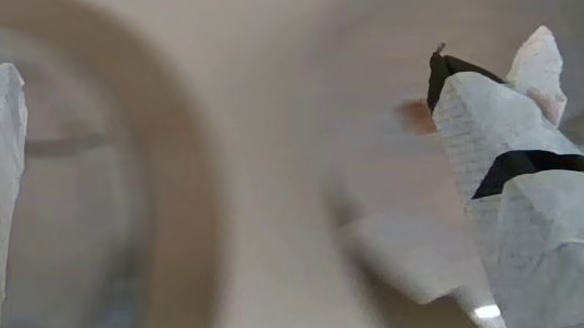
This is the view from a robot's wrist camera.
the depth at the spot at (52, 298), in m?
0.27
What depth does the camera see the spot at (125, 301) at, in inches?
10
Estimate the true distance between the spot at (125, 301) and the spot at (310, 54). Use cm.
12
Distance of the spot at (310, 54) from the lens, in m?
0.29
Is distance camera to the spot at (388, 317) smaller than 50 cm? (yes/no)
yes
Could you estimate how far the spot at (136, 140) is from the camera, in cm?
29
